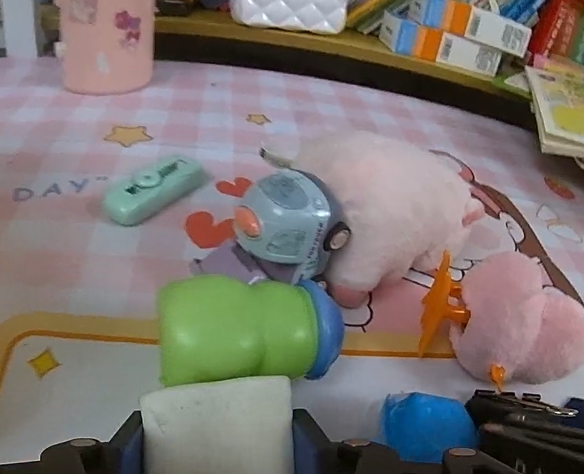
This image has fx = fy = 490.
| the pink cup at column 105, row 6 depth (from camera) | 354 mm |
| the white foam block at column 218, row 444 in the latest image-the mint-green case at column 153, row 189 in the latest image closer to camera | the white foam block |
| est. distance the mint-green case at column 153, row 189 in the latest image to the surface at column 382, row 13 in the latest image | 430 mm |
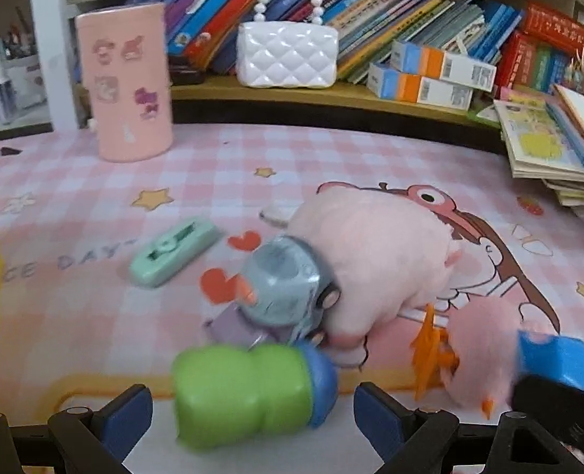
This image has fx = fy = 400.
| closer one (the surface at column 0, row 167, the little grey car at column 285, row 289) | the little grey car at column 285, row 289 |
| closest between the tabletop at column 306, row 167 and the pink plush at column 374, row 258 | the pink plush |
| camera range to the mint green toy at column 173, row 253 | 259 mm |
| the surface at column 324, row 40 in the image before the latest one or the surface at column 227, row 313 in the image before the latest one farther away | the surface at column 324, row 40 in the image before the latest one |
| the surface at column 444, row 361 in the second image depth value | 187 mm |
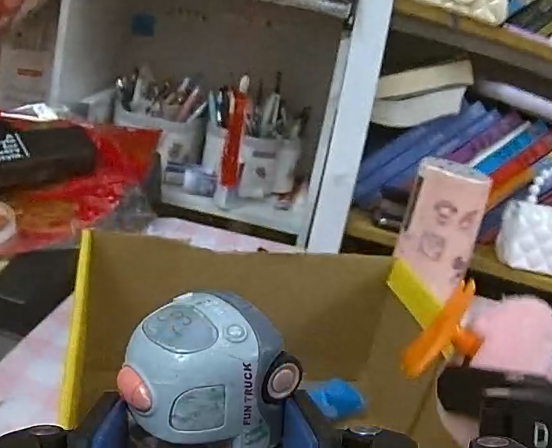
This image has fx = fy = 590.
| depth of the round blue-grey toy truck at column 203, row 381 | 126 mm |
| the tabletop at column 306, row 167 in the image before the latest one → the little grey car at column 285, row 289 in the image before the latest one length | 245 mm |
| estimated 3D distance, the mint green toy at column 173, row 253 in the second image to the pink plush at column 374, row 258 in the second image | 135 mm |
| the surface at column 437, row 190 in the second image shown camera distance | 402 mm |
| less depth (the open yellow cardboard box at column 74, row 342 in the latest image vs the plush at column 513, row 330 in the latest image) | the plush |
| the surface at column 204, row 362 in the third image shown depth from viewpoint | 128 mm |
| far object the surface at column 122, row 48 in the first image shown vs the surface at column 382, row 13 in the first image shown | the surface at column 382, row 13 in the first image shown |
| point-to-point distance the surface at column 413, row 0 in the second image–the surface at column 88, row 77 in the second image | 445 mm |
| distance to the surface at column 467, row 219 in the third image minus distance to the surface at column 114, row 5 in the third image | -298 mm |
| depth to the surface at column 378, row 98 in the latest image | 749 mm |
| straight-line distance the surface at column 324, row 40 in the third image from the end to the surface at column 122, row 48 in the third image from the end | 231 mm |
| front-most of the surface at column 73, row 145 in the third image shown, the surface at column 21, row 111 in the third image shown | the surface at column 73, row 145 in the third image shown |
